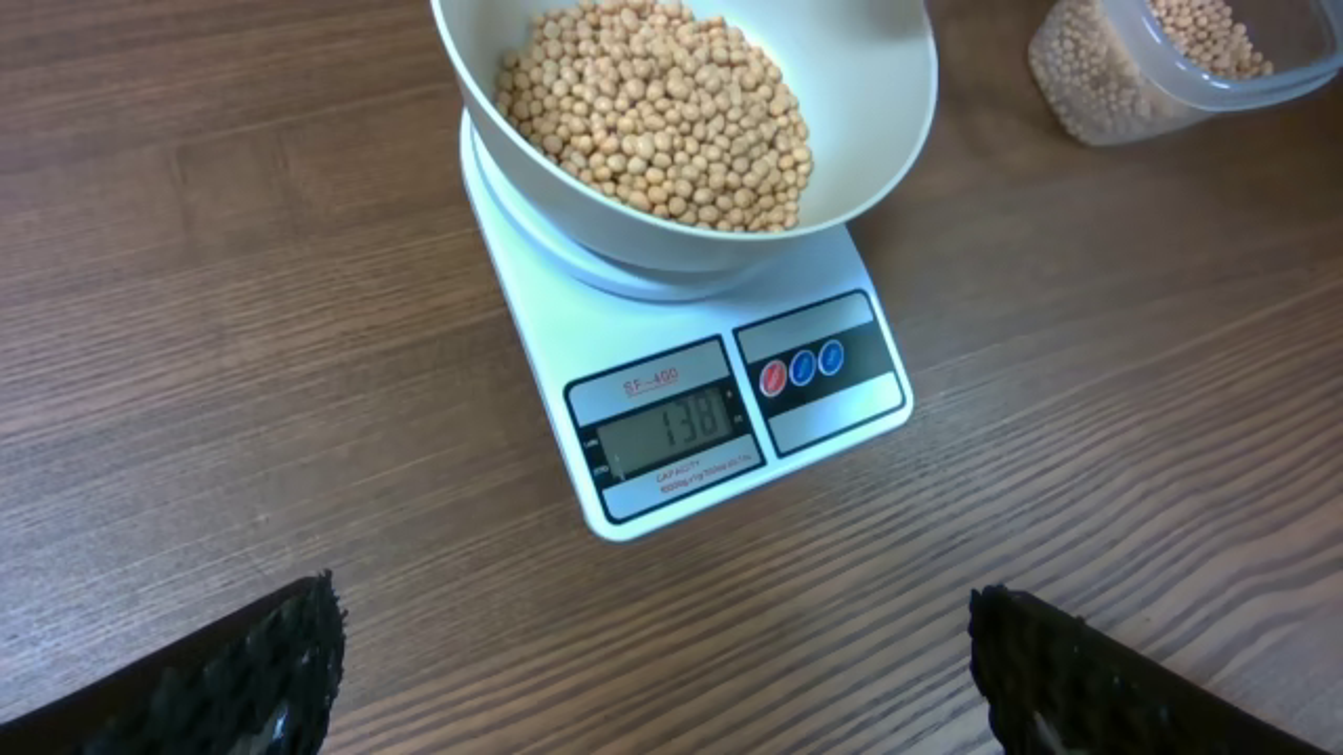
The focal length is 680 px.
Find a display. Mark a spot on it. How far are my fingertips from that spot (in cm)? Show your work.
Where the fingertips would meet: pixel (665, 620), depth ≈ 9.5 cm
Display: pixel (674, 428), depth ≈ 26.2 cm
Forward = object depth − fingertip depth = 26.2 − 9.5 = 16.7 cm
Right of the fingertips ≈ 0.2 cm
Down from the fingertips ≈ -1.5 cm
Total distance = √(forward² + right² + down²) = √(16.7² + 0.2² + (-1.5)²) = 16.8 cm
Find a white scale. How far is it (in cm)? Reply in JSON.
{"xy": [720, 376], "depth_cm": 27.1}
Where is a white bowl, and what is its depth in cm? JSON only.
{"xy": [850, 49], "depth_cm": 26.3}
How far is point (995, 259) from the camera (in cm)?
35.0
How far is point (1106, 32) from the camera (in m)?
0.34
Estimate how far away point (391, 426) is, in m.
0.25
